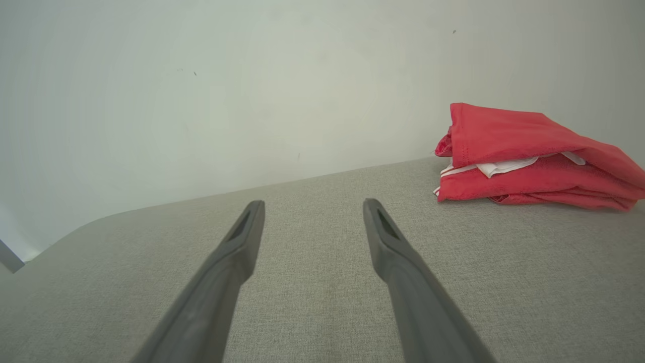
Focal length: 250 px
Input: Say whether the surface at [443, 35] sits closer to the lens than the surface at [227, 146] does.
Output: Yes
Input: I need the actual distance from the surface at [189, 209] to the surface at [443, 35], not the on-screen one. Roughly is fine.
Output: 25 inches
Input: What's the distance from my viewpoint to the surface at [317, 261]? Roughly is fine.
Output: 11 inches
